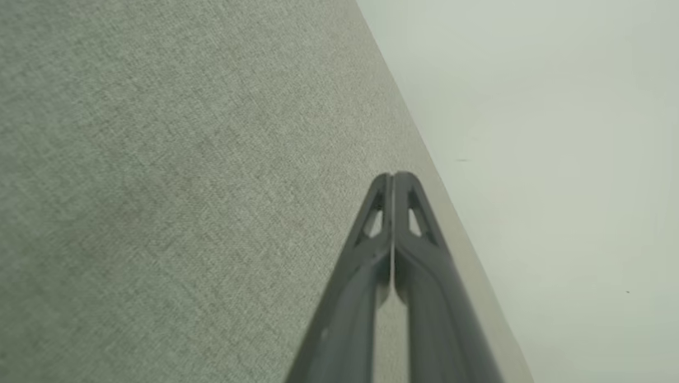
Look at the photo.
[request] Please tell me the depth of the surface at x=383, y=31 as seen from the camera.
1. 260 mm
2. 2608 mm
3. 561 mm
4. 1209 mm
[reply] 3
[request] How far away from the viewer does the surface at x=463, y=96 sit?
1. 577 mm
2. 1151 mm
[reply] 1
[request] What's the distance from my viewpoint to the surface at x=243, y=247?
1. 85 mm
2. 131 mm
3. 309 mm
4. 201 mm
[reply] 4
